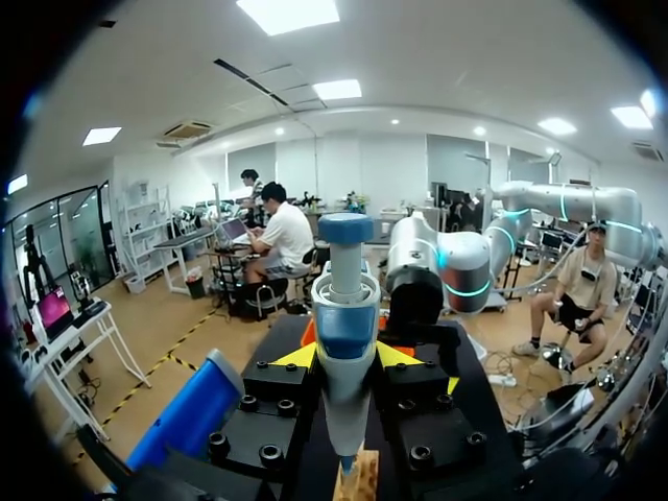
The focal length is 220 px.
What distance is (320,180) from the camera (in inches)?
204.25

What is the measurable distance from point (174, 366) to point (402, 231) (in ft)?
6.626

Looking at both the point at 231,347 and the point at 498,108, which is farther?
the point at 498,108

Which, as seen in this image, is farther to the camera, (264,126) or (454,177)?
(454,177)

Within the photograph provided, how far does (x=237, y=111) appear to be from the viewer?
264.6 cm

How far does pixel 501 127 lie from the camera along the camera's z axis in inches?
111.33

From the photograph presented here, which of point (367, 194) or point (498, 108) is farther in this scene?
point (367, 194)

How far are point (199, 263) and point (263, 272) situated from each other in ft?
8.998

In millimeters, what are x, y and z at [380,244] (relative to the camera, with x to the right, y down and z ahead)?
(299, -127, 1779)

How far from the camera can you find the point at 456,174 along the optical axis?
4.670m

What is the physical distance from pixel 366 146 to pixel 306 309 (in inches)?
162.24

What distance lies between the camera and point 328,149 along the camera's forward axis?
476.3 centimetres

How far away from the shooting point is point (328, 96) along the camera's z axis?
2.517m

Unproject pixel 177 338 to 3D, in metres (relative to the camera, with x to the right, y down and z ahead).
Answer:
(-1.676, 0.793, 1.678)

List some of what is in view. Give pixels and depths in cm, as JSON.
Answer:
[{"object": "pipette", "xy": [344, 314], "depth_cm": 7.6}]

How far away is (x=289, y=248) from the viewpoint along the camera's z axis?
1951 millimetres

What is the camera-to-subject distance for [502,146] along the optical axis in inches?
164.09

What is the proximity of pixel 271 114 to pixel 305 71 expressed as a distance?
165.2 cm
